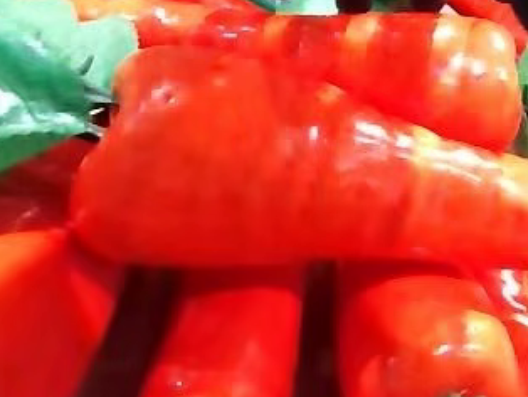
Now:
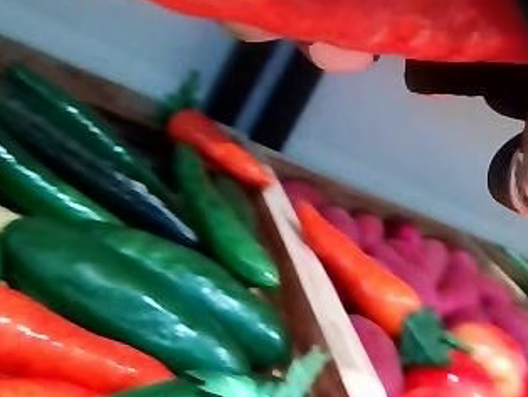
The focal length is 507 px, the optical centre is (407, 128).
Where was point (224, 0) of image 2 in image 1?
moved
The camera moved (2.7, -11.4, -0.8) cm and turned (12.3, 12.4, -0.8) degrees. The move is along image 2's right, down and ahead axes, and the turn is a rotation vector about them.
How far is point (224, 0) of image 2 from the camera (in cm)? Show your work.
In image 1: it moved, so can't triangulate
Estimated depth ≈ 8.5 cm
